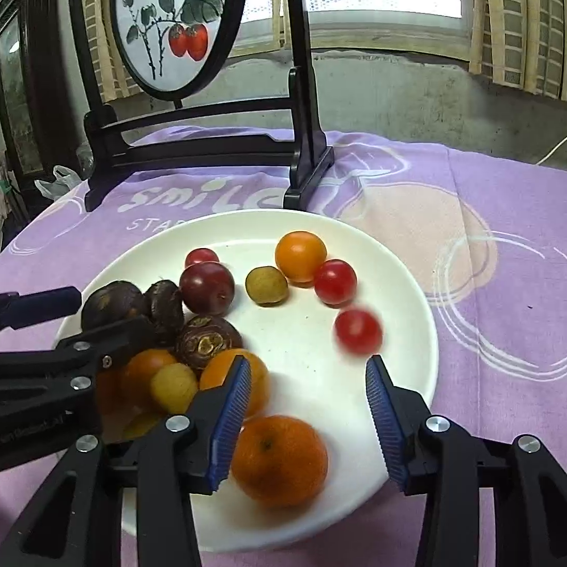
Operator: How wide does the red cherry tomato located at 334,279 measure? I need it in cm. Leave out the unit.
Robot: 2.8
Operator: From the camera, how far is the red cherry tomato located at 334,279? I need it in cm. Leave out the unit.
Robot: 20.6
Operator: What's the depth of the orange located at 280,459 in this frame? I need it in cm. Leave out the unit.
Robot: 11.4
